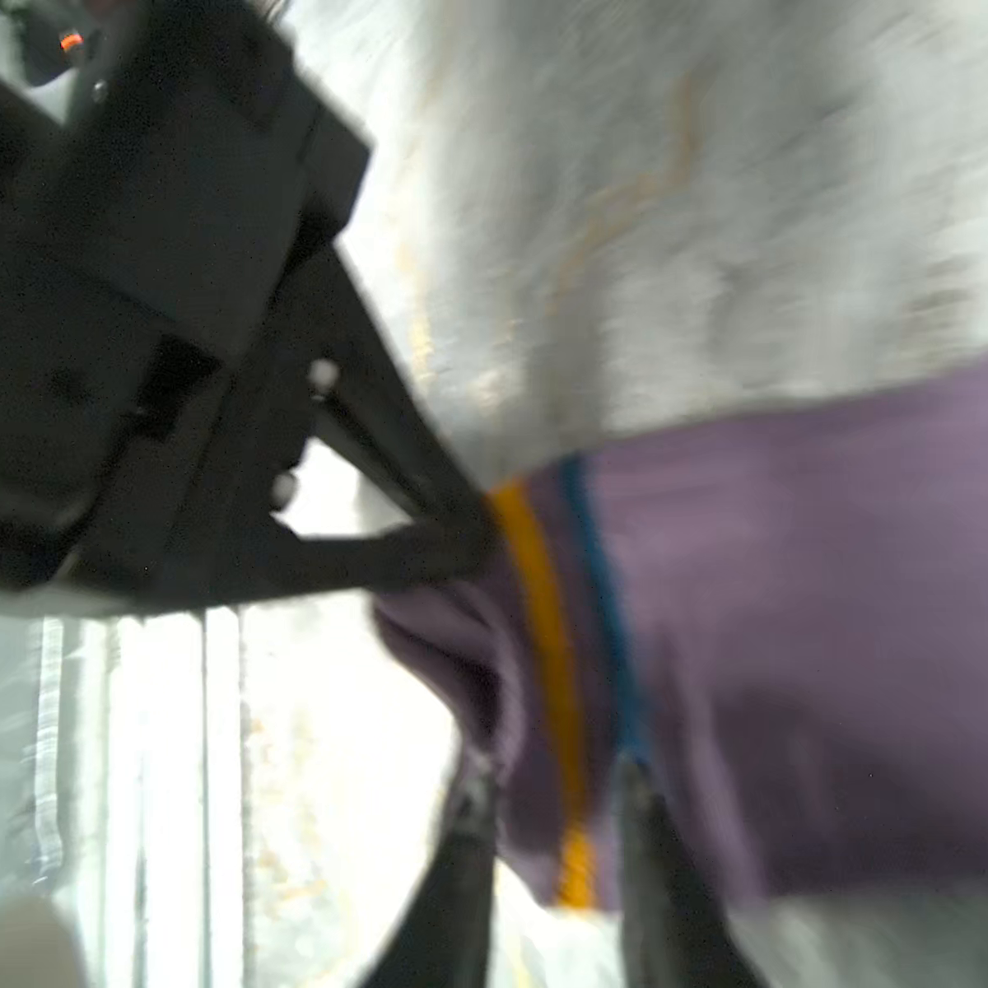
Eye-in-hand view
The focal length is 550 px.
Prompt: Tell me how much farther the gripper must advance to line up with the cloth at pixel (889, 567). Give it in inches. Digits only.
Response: 1.6

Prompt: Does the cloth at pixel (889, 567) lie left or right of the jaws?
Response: right

